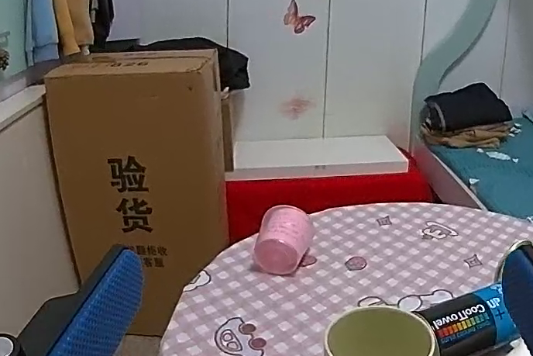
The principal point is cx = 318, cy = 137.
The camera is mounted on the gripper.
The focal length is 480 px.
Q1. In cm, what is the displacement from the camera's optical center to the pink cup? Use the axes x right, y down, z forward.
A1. -4.5, 13.9, 55.0

